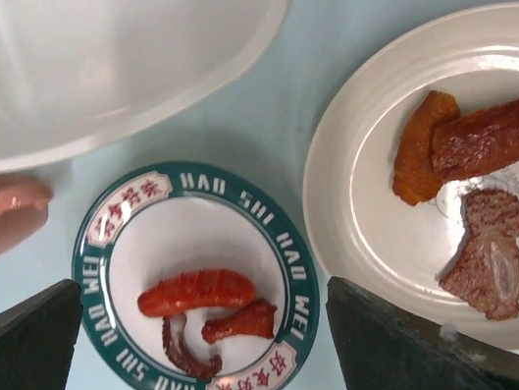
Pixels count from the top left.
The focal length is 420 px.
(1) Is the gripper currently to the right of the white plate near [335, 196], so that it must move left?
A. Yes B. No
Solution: B
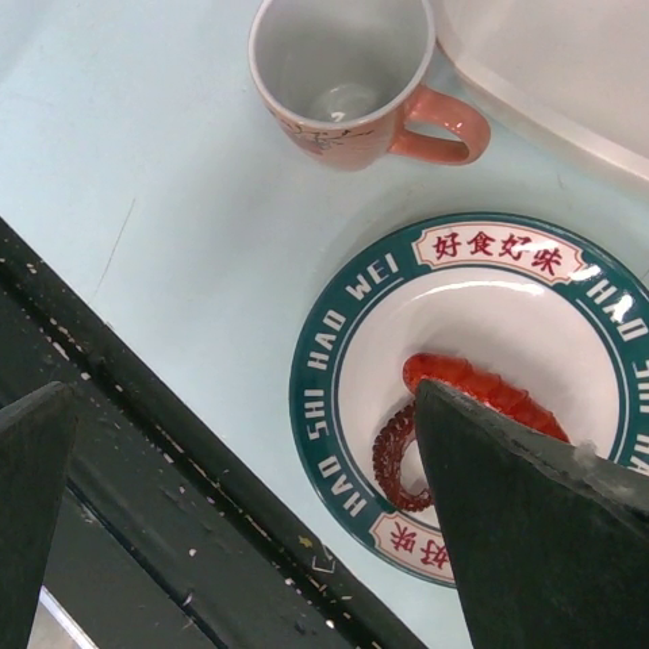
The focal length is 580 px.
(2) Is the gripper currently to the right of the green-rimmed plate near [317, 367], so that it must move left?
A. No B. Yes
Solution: A
